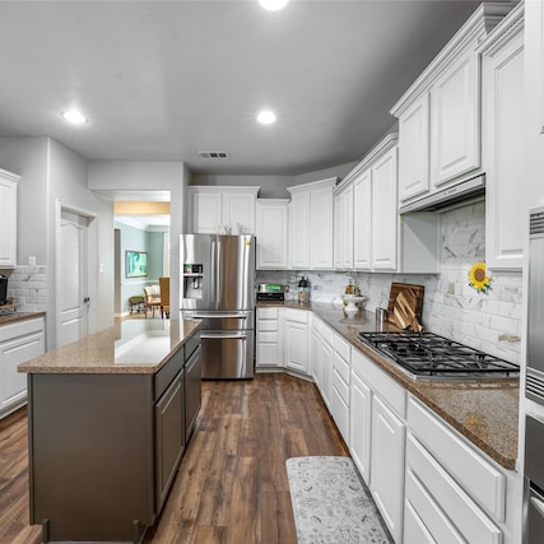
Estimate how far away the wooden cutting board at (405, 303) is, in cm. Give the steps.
Opposite edges: (405, 283), (405, 329)
Real span: about 35.7 cm
Span in the image = 329 - 283 = 46 px
Focal length: about 350 px
Depth = focal length * real span / span in the image = 350 * 35.7 / 46 = 271.6 cm
